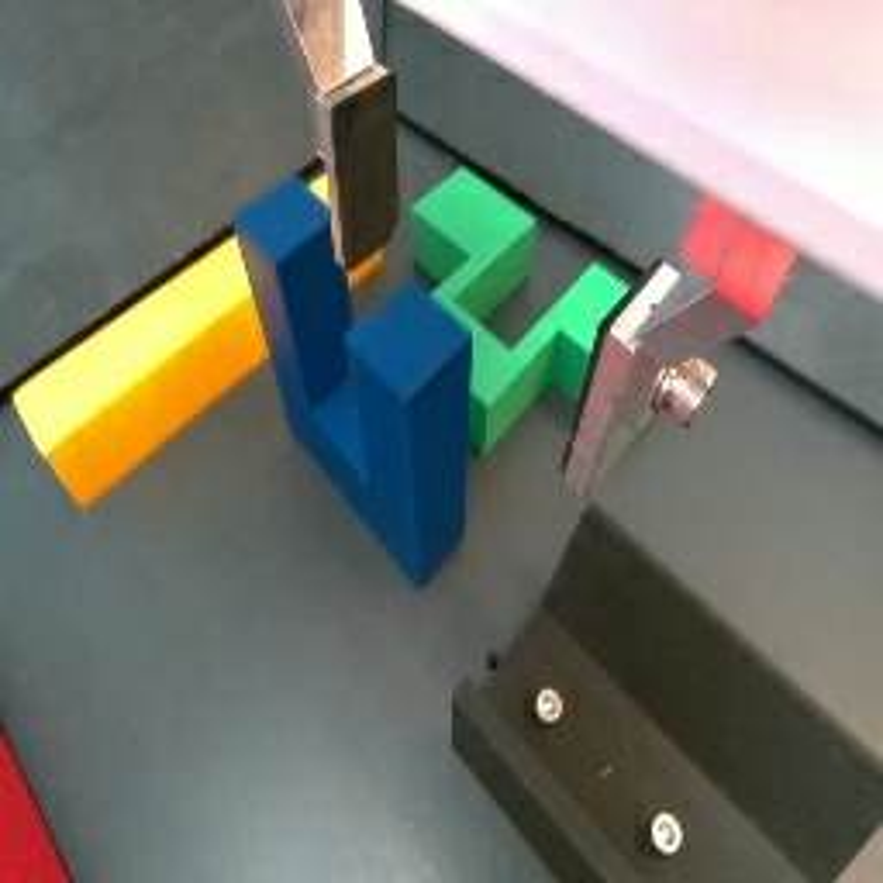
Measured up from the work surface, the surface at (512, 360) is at 1.1 inches.
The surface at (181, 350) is 1.3 inches above the work surface.
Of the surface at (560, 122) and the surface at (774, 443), the surface at (560, 122) is higher.
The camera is 8.8 inches above the work surface.
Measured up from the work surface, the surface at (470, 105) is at 1.1 inches.
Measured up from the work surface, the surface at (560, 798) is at 1.9 inches.
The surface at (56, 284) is 1.0 inches above the work surface.
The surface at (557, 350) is 0.7 inches above the work surface.
